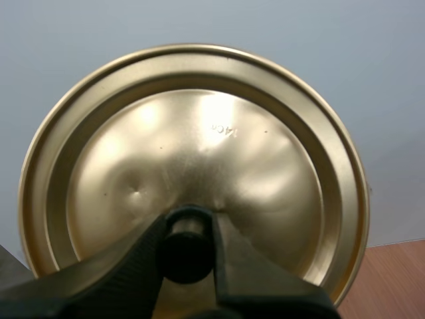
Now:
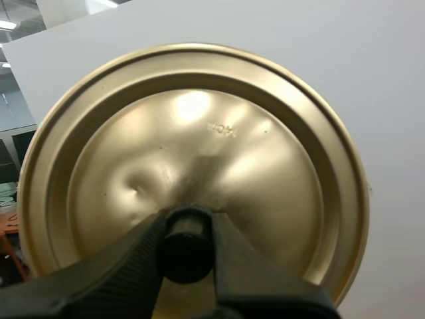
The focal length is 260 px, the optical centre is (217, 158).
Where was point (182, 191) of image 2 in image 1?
moved
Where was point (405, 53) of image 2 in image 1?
out of view
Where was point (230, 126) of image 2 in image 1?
moved
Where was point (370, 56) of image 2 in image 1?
out of view
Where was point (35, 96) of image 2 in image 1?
out of view
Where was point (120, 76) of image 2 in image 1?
moved
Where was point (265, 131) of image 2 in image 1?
moved
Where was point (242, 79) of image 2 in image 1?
moved
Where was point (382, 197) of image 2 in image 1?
[329, 92]
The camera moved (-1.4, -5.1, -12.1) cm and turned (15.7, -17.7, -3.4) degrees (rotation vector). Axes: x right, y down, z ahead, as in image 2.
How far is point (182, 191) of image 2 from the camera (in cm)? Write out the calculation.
Same point in image 1: it moved, so can't triangulate
Depth by eye ≈ 14.2 cm
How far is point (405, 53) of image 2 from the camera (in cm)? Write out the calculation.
Same point in image 1: out of view, so can't triangulate
Depth by eye ≈ 37.9 cm
